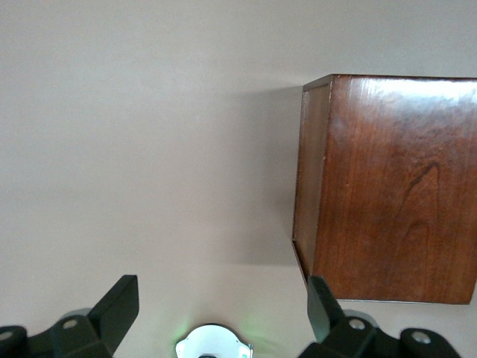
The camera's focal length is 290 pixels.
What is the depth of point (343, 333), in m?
0.101
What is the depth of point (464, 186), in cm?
41.1
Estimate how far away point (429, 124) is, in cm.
39.3
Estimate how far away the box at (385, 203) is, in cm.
44.0
